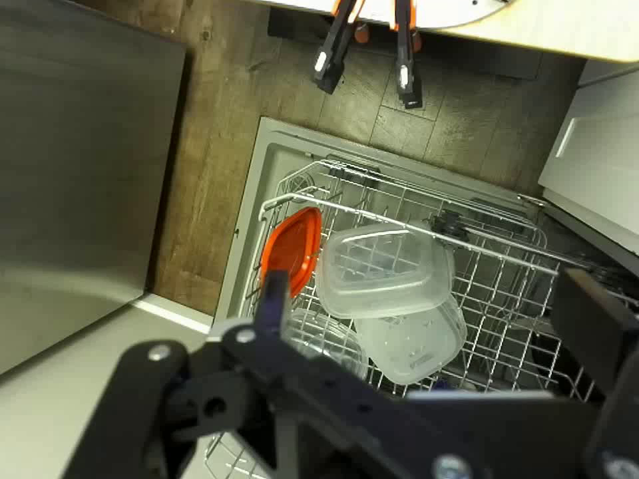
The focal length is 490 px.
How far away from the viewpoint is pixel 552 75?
1145 mm

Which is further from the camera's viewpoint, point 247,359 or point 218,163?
point 218,163

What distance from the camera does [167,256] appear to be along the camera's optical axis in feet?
5.031

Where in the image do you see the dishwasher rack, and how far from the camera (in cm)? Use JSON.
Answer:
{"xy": [500, 332], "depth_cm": 81.5}

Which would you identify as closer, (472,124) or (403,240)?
(403,240)

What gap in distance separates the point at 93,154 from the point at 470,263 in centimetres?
82.4

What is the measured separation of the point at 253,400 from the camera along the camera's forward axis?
11.7 cm

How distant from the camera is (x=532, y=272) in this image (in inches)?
30.11

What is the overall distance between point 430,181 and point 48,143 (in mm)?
847

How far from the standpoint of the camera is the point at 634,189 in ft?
2.056

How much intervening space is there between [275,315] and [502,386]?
79.2cm

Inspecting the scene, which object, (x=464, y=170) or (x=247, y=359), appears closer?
(x=247, y=359)

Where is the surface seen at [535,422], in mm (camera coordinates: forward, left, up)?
(88, -39, -34)

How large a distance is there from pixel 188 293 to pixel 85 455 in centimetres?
151.5

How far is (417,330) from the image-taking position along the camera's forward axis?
0.745 meters

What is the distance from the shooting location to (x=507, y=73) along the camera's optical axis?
1.137 metres

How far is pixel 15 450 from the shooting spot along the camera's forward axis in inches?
35.77

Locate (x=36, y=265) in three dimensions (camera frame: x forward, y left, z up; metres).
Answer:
(1.013, 0.576, -0.054)
